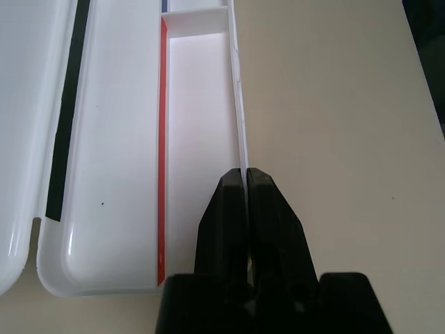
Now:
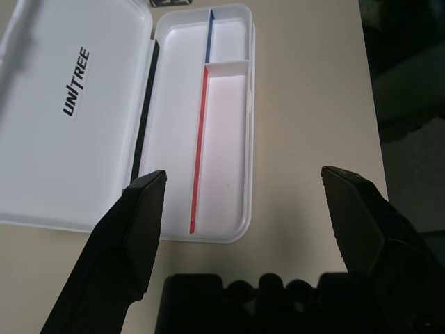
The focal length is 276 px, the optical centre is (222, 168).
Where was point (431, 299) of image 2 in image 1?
on the gripper
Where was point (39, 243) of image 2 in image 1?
out of view
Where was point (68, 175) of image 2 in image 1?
out of view
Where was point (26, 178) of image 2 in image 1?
out of view
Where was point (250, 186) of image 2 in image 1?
hidden
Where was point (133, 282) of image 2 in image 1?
on the gripper
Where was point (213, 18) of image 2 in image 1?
out of view
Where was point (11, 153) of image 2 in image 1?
out of view
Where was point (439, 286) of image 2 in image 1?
on the gripper
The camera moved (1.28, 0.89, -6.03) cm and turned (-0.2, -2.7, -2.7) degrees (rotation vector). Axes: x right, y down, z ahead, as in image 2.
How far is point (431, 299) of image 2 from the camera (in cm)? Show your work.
Same point in image 1: it moves with the camera, so can't triangulate
Depth ≈ 6.4 cm
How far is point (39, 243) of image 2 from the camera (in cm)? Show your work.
Same point in image 1: out of view, so can't triangulate
Depth ≈ 19.1 cm
